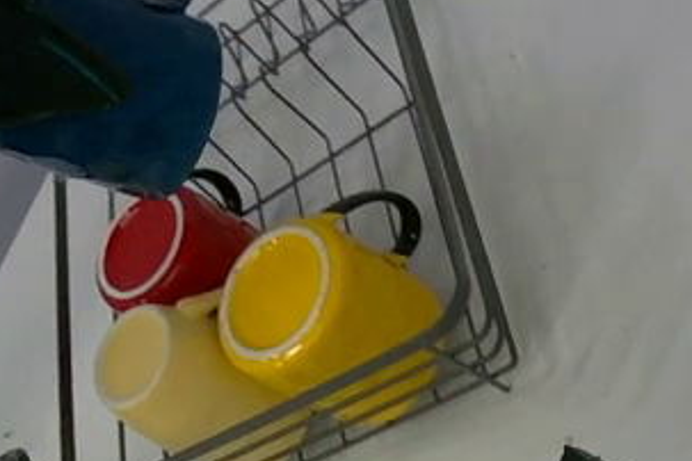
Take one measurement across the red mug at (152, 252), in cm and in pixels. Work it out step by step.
True span ~ 9.3 cm
Edges: (98, 269), (249, 224)
Span in pixels = sqrt((249 - 98)**2 + (269 - 224)**2) = 158 px
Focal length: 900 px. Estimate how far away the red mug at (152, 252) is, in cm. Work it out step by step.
Depth = focal length * true span / span in pixels = 900 * 9.3 / 158 = 53.0 cm
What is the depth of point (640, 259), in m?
0.437
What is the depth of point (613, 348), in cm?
43.2
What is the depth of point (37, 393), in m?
0.733
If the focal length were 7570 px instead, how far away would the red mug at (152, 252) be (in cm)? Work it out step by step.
Depth = focal length * true span / span in pixels = 7570 * 9.3 / 158 = 445.6 cm
